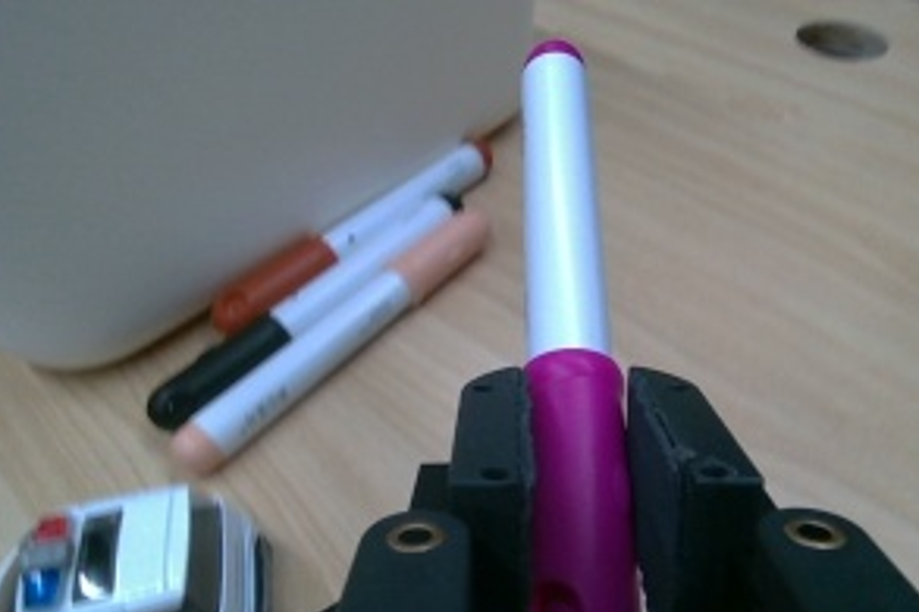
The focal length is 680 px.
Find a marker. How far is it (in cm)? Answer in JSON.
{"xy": [268, 390], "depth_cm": 20.2}
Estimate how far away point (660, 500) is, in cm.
8.0
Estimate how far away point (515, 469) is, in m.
0.074
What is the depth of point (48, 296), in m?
0.192
